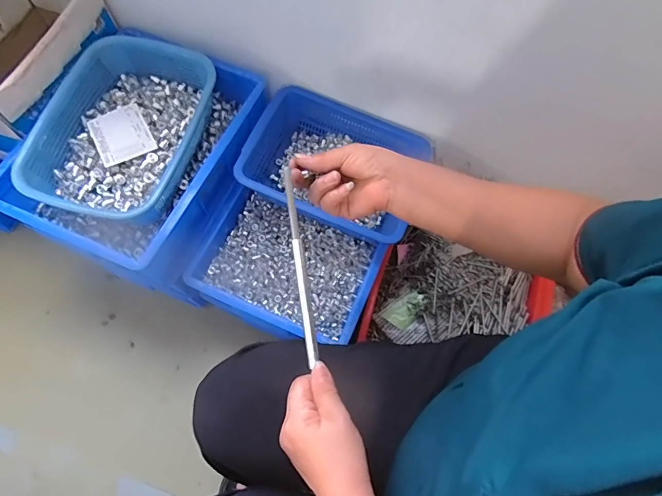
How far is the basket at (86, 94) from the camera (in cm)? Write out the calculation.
Edges: (161, 42), (76, 212)
True size ~ 33.1 cm
Apparent size = sqrt((161 - 76)**2 + (212 - 42)**2) = 190 px
Focal length ~ 400 px
Distance from the camera = focal length * true size / apparent size = 400 * 33.1 / 190 = 69.7 cm
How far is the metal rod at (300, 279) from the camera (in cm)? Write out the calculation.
Edges: (287, 166), (313, 366)
True size ~ 20.3 cm
Apparent size = sqrt((313 - 287)**2 + (366 - 166)**2) = 202 px
Distance from the camera = focal length * true size / apparent size = 400 * 20.3 / 202 = 40.2 cm
